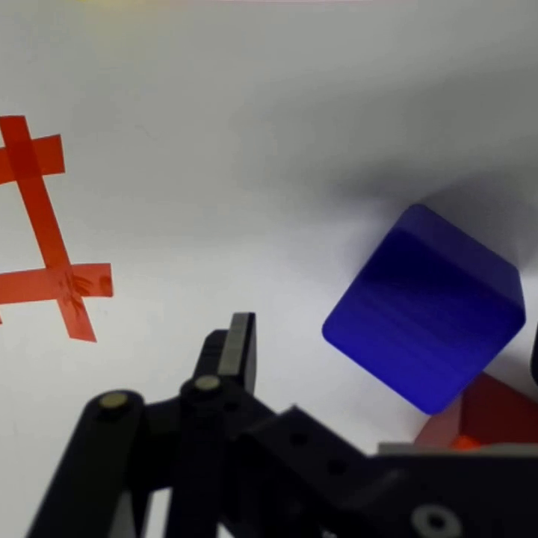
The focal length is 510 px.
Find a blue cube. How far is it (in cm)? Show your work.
Position in the image: (425, 318)
Endpoints: (366, 263), (493, 357)
Size in pixels = √((493 - 366)² + (357 - 263)²) = 158 px
Real size ≈ 4.9 cm
Distance = focal length × real size / size in pixels = 510 × 4.9 / 158 = 15.8 cm
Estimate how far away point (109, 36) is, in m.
0.228
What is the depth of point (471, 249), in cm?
18.4
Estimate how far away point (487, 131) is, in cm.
18.7
